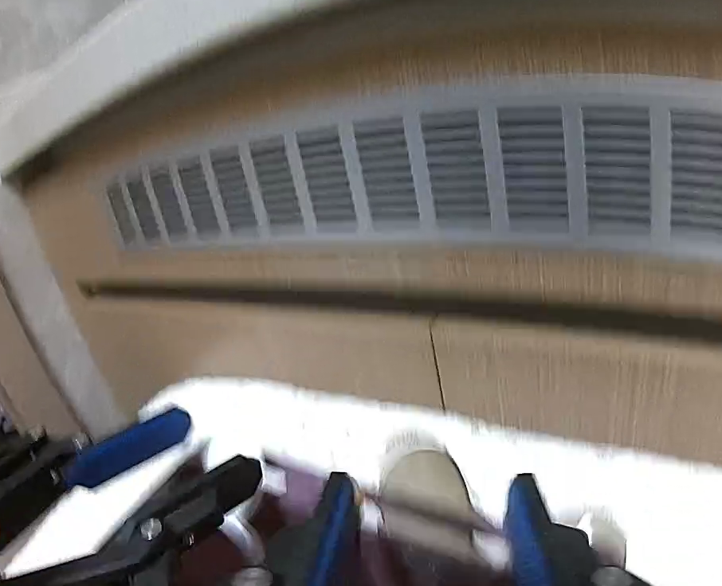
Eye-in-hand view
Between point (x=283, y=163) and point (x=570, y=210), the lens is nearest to point (x=570, y=210).
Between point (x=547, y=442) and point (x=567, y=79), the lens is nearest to point (x=567, y=79).
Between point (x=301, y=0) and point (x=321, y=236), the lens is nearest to point (x=301, y=0).
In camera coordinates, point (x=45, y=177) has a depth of 43.6 centimetres.
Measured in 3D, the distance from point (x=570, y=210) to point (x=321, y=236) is 14.0 centimetres.
